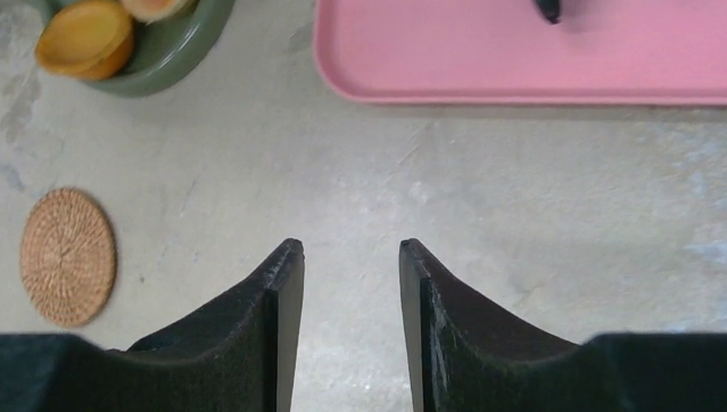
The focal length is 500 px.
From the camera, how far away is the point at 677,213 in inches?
8.25

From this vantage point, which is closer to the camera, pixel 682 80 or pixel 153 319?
pixel 682 80

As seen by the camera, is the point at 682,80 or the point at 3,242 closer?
the point at 682,80

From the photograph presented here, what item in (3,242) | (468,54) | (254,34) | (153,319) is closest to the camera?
(468,54)

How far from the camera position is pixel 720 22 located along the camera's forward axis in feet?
0.663

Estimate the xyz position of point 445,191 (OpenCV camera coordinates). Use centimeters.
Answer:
(4.1, -0.7, 24.9)

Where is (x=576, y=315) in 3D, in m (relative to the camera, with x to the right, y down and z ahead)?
(0.096, 0.050, 0.225)

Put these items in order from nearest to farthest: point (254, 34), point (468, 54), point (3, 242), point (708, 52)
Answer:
point (708, 52)
point (468, 54)
point (254, 34)
point (3, 242)

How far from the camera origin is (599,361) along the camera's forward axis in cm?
4.0

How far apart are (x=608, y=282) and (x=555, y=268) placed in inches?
0.88

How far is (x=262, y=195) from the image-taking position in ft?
0.954

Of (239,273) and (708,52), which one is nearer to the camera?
(708,52)

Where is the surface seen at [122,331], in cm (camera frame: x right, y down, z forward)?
(-16.5, 8.6, 33.4)

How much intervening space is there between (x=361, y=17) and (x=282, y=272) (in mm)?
192

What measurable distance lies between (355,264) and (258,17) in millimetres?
158

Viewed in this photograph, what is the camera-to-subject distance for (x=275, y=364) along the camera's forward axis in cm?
10.3

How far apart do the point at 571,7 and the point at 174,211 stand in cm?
25.4

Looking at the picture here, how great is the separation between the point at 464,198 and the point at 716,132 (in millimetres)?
108

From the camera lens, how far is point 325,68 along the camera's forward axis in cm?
26.4

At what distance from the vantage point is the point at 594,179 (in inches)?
8.74

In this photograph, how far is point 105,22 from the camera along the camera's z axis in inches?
12.00

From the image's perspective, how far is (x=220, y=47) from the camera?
30.5 centimetres

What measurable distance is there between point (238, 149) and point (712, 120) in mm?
240
